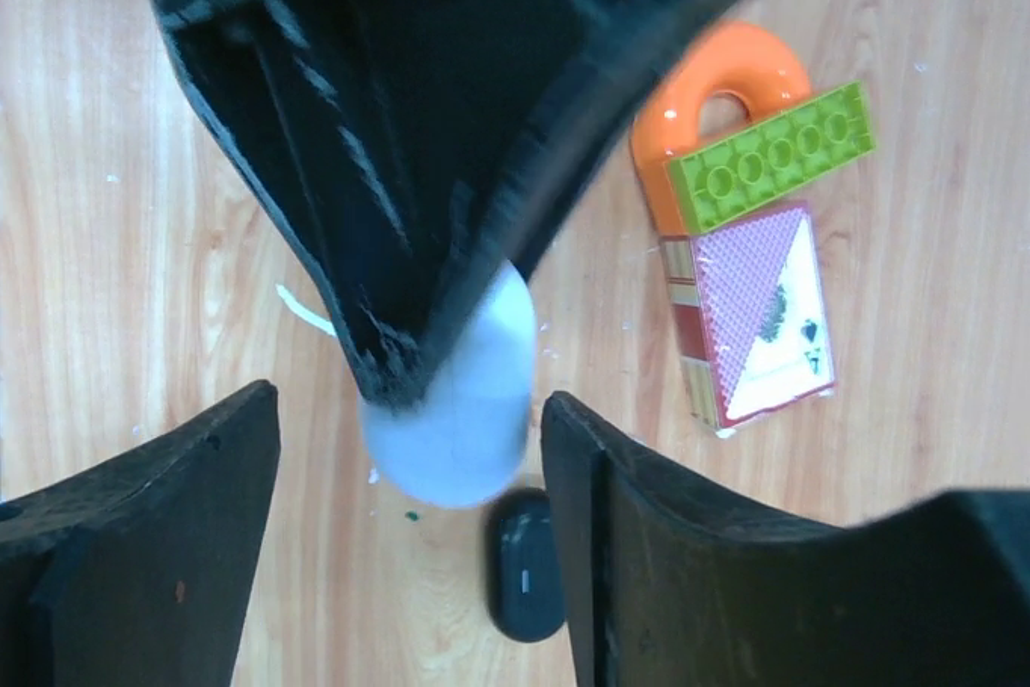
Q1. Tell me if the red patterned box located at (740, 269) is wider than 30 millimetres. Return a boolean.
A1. True

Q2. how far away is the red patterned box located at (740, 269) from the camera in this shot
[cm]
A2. 28.1 centimetres

